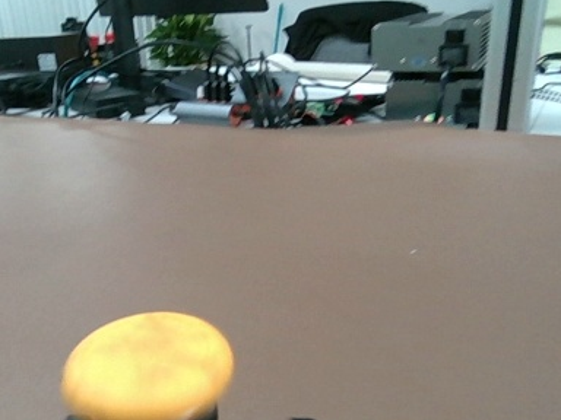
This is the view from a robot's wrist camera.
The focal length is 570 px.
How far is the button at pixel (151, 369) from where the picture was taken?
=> 12.0 cm
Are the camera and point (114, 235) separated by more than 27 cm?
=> yes
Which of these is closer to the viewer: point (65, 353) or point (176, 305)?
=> point (65, 353)
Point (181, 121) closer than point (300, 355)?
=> no
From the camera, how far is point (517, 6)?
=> 51.7 cm
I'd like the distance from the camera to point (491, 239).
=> 35.8 cm
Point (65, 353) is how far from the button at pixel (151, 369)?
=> 15.3 cm
